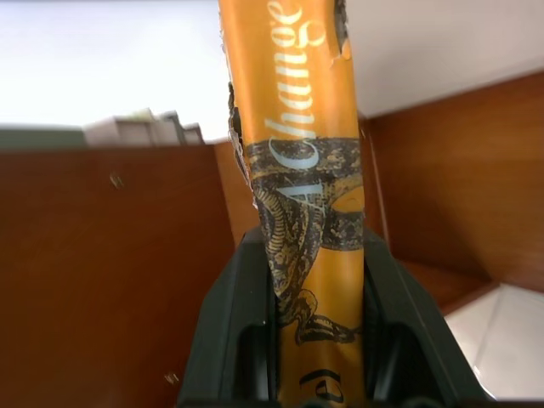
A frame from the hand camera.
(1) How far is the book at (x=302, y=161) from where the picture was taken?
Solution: 0.063 m.
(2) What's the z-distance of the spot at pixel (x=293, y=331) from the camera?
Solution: 0.065 m.
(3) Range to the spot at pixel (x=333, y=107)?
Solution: 0.062 m.
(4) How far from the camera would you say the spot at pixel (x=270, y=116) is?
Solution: 0.063 m.
